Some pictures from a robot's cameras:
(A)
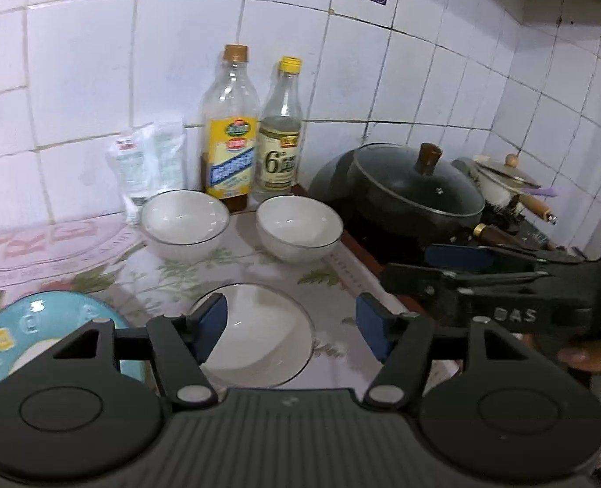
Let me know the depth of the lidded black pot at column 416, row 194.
about 47.5 centimetres
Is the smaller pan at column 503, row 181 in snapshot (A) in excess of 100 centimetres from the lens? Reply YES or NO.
NO
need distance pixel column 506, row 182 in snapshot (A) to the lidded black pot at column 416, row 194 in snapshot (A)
about 40.4 centimetres
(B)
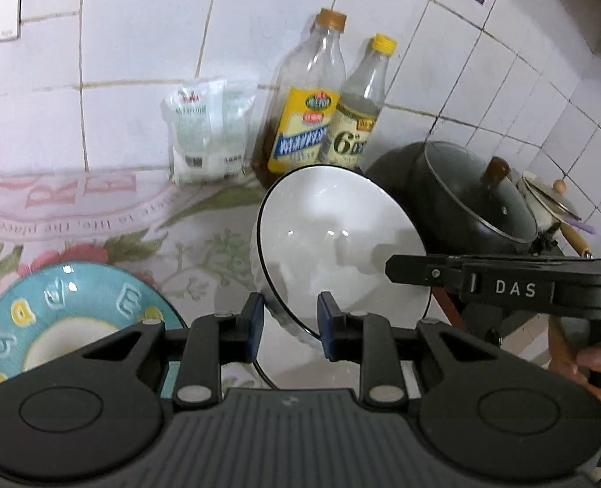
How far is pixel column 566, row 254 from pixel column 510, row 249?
about 64.8 centimetres
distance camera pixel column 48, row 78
about 26.4 centimetres
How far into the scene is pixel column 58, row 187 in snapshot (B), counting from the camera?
about 34.4 centimetres
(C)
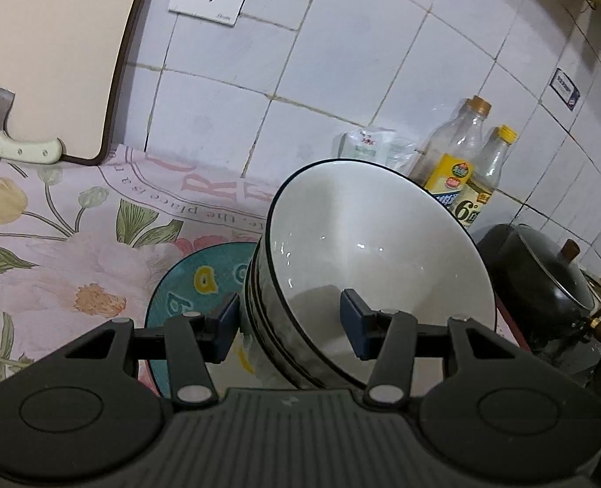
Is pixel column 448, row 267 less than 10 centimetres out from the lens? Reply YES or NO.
NO
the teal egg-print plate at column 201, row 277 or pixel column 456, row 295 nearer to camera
pixel column 456, row 295
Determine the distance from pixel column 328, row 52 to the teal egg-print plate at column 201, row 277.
about 31.9 centimetres
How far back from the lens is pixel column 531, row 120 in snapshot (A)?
about 78.5 centimetres
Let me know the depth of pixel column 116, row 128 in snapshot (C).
about 38.3 centimetres
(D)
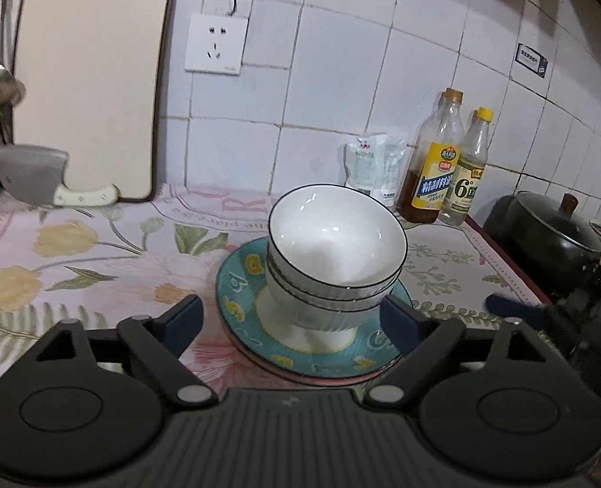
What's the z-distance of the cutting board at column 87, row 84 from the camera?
about 36.8 centimetres
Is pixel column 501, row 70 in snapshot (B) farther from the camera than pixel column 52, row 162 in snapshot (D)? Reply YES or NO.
YES
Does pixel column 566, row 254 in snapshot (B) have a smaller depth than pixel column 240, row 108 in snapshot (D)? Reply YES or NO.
NO
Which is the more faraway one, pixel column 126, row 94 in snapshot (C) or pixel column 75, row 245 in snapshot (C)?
pixel column 126, row 94 in snapshot (C)
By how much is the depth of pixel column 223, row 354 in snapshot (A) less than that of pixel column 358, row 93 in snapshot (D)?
16.6 centimetres
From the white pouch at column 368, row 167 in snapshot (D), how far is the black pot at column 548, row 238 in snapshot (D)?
about 37.7 centimetres
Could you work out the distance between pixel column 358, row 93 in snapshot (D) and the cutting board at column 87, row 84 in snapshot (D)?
about 43.6 centimetres
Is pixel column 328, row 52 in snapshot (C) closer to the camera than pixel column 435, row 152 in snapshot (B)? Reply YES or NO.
YES
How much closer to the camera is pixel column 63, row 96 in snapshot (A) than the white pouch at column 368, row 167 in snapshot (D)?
21.8 centimetres
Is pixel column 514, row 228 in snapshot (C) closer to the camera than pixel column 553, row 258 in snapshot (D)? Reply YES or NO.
NO
